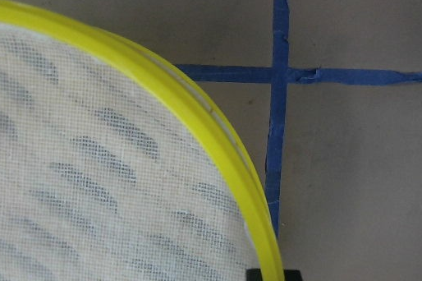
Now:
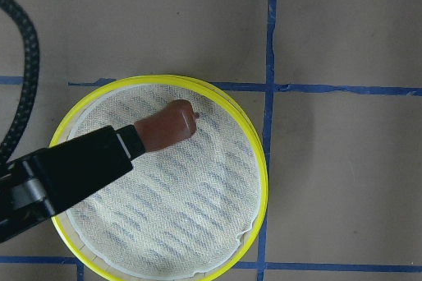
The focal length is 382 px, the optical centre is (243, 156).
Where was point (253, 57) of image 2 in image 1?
[247, 15]
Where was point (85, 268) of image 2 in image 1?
out of view
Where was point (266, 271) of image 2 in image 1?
out of view
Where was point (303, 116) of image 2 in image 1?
[344, 131]
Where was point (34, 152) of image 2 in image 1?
moved
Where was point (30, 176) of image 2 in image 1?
moved
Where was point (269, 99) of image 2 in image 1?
[279, 99]
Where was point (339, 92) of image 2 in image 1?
[414, 84]
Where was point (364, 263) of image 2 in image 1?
out of view
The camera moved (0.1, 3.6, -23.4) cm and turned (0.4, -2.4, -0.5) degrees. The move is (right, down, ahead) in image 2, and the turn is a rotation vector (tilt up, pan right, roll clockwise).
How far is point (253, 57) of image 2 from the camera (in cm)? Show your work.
In image 1: (247, 15)
Lens distortion: small
With the camera's turn undone = (247, 15) rotated by (-0.4, 2.4, 0.5) degrees = (264, 18)
Parallax in y = 18 - 57 = -39 px
Pixels from centre = 18 - 156 = -138 px
Depth = (focal length * move down - pixels from centre * move ahead) / parallax = (382 * 3.6 - (-138) * (-23.4)) / (-39) = (1375.2 - 3229.2) / (-39) = -1854 / (-39) = 47.5 cm
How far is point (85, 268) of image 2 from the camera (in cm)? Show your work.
In image 1: out of view, so can't triangulate
Depth: about 51.7 cm
